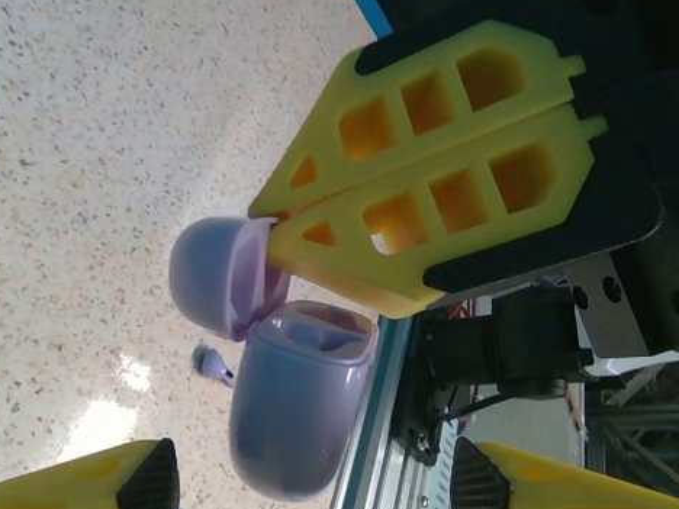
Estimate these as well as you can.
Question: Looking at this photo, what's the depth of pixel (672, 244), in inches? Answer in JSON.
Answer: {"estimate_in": 4.7}

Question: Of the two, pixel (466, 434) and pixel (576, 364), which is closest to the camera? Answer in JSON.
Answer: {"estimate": "pixel (576, 364)"}

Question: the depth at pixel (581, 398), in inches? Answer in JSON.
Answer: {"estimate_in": 38.7}

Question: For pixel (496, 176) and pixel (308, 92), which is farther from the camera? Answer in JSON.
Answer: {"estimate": "pixel (308, 92)"}

